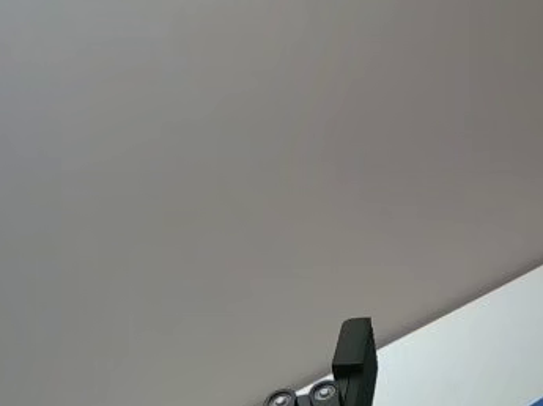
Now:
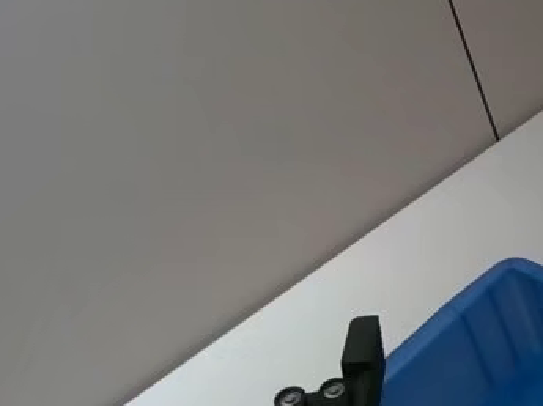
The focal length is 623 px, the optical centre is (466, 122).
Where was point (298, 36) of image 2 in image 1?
[502, 79]
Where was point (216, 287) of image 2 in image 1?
[404, 291]
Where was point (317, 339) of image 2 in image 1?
[488, 354]
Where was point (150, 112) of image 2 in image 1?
[375, 132]
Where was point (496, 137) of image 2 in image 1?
out of view
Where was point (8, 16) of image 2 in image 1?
[285, 44]
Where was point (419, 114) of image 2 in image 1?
out of view
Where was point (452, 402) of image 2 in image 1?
out of view
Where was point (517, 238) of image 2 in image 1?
out of view
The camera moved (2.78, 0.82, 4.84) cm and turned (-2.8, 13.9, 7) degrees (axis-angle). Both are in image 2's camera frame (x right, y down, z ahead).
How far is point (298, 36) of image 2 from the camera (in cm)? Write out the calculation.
In image 1: (502, 79)
Lens distortion: small
With the camera's turn undone = (502, 79) rotated by (2.8, -13.9, -7) degrees = (342, 52)
Parallax in x = 342 - 298 = 44 px
Pixels from centre = 342 - 466 = -124 px
Depth = (focal length * move right - pixels from centre * move ahead) / parallax = (623 * 2.78 - (-124) * 4.84) / 44 = (1731.94 - (-600.16)) / 44 = 2332.1 / 44 = 53.0 cm
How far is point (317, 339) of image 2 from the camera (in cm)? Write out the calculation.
In image 1: (488, 354)
Lens distortion: small
With the camera's turn undone = (488, 354) rotated by (2.8, -13.9, -7) degrees = (363, 328)
Parallax in x = 363 - 317 = 46 px
Pixels from centre = 363 - 466 = -103 px
Depth = (focal length * move right - pixels from centre * move ahead) / parallax = (623 * 2.78 - (-103) * 4.84) / 46 = (1731.94 - (-498.52)) / 46 = 2230.46 / 46 = 48.5 cm
